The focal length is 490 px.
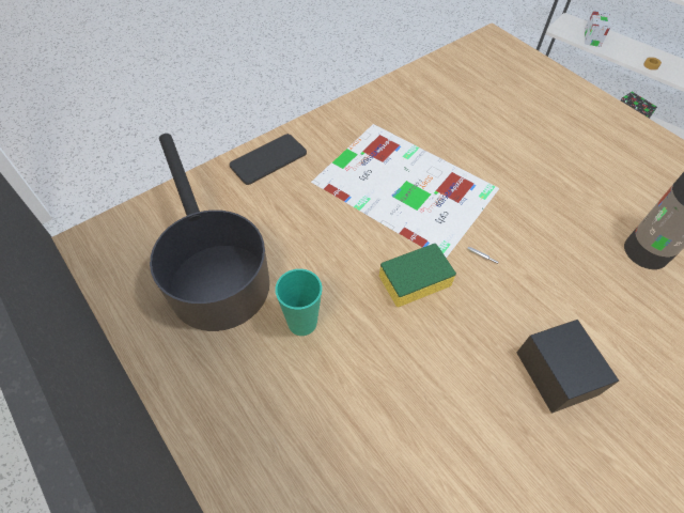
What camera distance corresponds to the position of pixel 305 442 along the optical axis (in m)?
0.68

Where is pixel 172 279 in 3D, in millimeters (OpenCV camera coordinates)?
(-281, 38, 815)

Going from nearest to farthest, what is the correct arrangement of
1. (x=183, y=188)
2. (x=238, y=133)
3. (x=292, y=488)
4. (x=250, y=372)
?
1. (x=292, y=488)
2. (x=250, y=372)
3. (x=183, y=188)
4. (x=238, y=133)

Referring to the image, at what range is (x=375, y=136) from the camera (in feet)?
3.35

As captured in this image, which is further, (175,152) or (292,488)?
(175,152)

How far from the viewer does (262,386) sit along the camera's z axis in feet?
2.36

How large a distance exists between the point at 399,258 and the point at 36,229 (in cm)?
56.2

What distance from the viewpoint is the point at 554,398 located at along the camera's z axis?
2.252 ft

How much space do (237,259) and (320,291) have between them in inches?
8.52

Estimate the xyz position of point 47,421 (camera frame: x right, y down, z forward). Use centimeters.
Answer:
(-17.8, 10.0, 29.7)

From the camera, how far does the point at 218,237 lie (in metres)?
0.84

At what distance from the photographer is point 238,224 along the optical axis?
79.8 cm

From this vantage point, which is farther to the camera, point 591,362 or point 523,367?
point 523,367

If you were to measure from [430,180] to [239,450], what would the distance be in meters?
0.59

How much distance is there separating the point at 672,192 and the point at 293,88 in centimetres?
175.4

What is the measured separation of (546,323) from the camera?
0.79 meters

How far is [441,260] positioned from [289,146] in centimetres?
39.9

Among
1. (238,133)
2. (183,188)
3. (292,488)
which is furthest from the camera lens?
(238,133)

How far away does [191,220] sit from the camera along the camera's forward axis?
0.78 meters

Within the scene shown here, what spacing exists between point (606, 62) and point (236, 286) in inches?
91.54

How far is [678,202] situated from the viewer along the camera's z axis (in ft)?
2.42

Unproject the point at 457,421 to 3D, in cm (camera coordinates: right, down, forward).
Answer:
(16.5, 23.4, 69.7)
